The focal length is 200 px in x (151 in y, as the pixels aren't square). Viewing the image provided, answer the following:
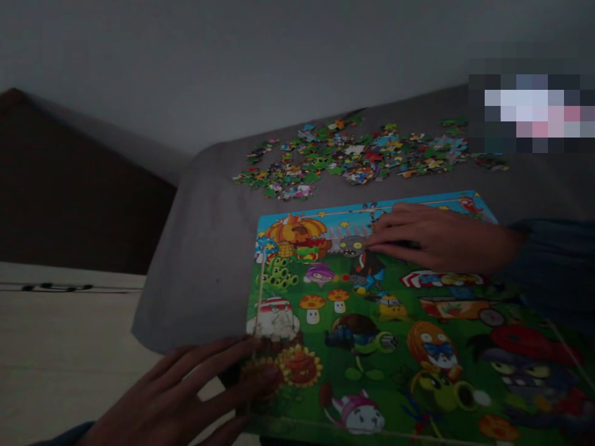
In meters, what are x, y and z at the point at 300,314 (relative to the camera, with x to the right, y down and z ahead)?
(0.004, 0.138, 0.223)

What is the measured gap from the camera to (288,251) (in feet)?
0.899

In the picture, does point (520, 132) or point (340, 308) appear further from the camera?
point (520, 132)

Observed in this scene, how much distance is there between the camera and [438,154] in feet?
0.929

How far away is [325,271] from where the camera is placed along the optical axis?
0.798 ft

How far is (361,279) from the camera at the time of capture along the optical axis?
22.5 centimetres

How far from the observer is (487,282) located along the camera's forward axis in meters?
0.185

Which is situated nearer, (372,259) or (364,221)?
(372,259)

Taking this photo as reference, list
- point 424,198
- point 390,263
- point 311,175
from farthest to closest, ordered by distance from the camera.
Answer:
1. point 311,175
2. point 424,198
3. point 390,263

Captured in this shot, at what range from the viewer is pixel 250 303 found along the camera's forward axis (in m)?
0.246

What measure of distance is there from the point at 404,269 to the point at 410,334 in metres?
0.080

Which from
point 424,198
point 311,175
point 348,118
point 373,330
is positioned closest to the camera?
point 373,330

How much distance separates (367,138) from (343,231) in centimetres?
23.3

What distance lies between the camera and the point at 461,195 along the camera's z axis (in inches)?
9.65

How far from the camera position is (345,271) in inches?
9.26

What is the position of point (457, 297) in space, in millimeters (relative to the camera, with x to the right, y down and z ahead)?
(159, 98, 188)

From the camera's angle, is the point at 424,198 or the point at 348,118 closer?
the point at 424,198

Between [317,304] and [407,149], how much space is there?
322 millimetres

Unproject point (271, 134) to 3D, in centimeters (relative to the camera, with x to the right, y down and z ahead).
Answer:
(-5.4, -24.7, 41.9)

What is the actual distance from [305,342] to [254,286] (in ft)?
0.331

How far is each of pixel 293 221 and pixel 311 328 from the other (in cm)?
17.8

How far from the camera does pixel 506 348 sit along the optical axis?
15.8 centimetres

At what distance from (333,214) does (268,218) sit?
10.2 centimetres
